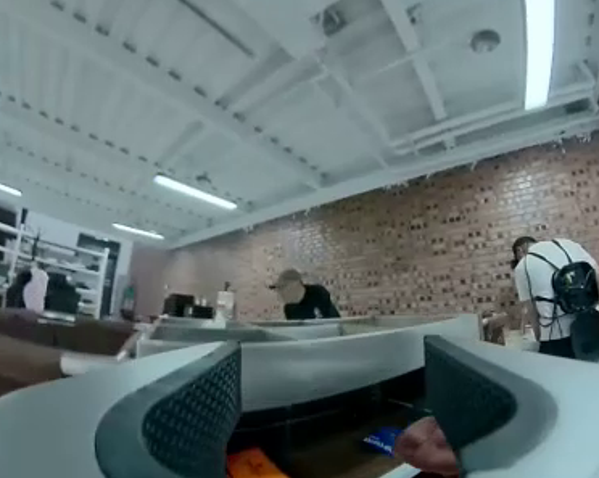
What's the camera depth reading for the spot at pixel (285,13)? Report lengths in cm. 106.2 centimetres.
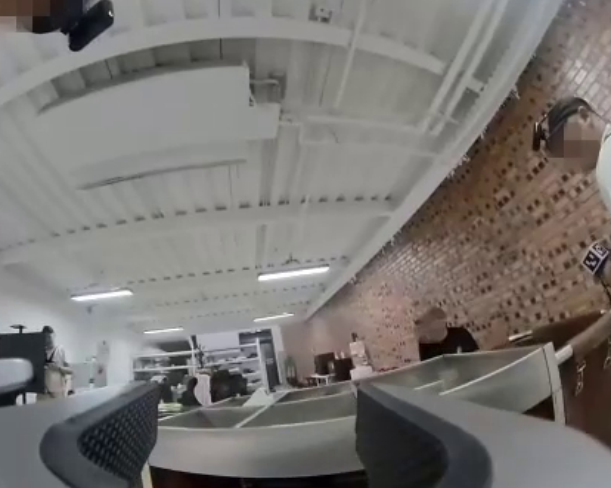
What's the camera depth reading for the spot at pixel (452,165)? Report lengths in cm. 213.0 centimetres.
